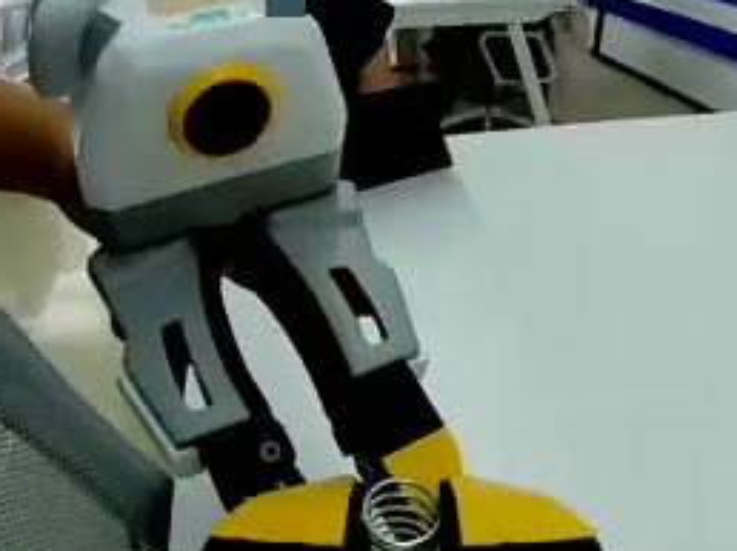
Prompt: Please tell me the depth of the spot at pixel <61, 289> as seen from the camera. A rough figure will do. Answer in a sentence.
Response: It's 199 cm away.

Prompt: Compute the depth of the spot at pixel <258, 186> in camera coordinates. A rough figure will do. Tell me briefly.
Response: 17 cm.

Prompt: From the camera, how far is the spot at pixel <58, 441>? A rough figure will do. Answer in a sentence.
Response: It's about 30 cm away.

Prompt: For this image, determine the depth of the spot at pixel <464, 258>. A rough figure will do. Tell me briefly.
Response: Around 56 cm.

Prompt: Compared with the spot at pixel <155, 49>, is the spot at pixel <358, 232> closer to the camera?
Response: No

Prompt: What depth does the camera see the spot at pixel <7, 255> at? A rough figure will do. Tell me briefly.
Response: About 221 cm.

